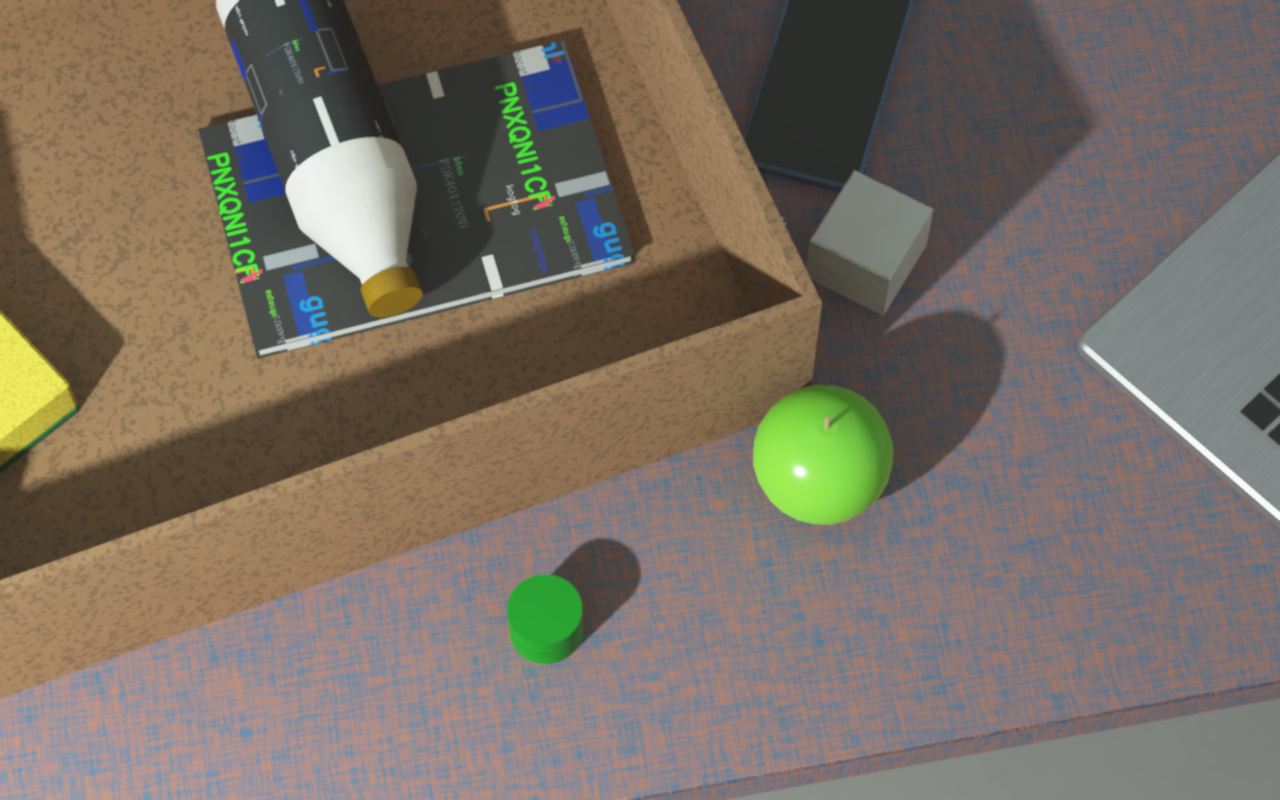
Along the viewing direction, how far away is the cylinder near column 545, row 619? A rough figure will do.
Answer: 141 cm
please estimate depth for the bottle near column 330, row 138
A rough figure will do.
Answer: 147 cm
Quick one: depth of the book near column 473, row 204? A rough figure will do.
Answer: 153 cm
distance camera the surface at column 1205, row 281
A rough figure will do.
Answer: 151 cm
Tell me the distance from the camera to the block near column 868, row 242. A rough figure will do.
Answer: 149 cm
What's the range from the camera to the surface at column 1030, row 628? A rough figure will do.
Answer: 144 cm
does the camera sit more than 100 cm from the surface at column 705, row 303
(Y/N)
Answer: Y
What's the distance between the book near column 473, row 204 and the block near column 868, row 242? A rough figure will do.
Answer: 22 cm
